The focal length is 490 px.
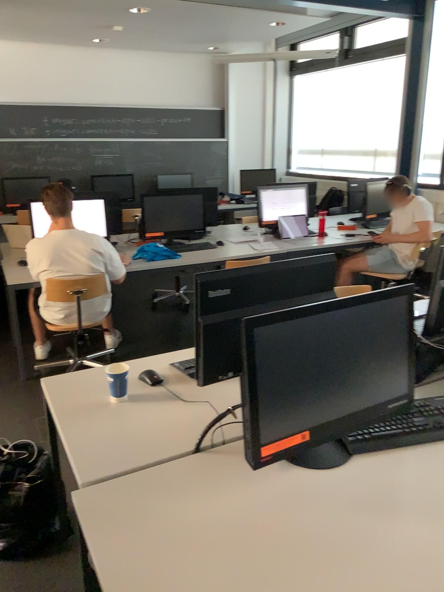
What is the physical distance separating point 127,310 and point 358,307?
3677 millimetres

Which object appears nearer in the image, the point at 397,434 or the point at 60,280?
the point at 397,434

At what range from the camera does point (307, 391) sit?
1.30m

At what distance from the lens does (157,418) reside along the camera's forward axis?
1604 millimetres

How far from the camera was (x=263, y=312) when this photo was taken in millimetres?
1283

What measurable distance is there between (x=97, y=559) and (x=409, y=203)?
13.2ft

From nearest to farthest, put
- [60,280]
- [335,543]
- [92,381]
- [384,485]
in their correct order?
[335,543] → [384,485] → [92,381] → [60,280]

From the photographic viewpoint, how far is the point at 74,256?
10.0 feet

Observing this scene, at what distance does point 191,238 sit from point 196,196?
0.53 metres

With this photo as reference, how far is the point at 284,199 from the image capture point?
474cm

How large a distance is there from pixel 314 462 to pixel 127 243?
351 cm

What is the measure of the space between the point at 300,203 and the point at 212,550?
410 cm

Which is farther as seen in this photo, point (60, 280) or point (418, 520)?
point (60, 280)

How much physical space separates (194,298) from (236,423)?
42 cm

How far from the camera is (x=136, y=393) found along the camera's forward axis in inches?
69.3

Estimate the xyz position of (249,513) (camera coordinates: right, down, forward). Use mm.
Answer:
(69, 538, 1184)

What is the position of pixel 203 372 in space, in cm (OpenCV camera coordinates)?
(-6, 28, 166)

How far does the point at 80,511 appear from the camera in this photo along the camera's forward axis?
1182 mm

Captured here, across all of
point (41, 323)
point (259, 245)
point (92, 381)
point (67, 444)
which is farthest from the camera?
point (259, 245)

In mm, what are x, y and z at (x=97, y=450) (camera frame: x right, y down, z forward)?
(-356, 464, 1416)

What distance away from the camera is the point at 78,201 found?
3.91 meters

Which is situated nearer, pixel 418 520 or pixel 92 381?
pixel 418 520

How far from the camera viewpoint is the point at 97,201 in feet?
12.8
